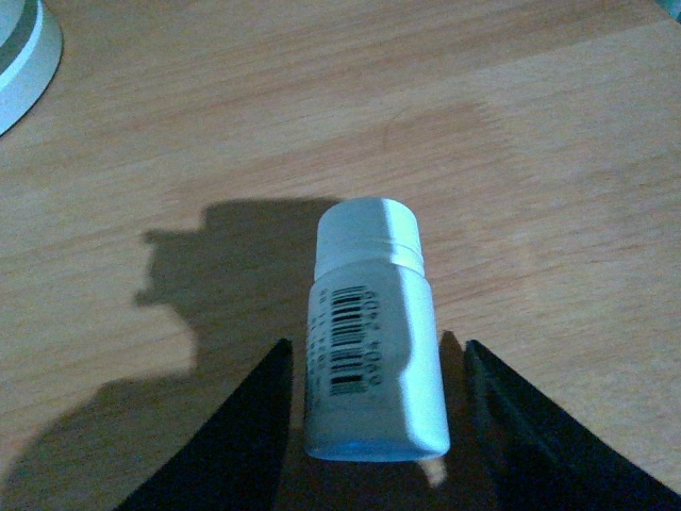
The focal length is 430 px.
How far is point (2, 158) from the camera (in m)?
0.159
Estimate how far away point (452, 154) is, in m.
0.143
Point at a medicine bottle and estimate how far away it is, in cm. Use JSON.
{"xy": [372, 352], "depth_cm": 8.4}
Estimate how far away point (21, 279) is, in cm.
13.1
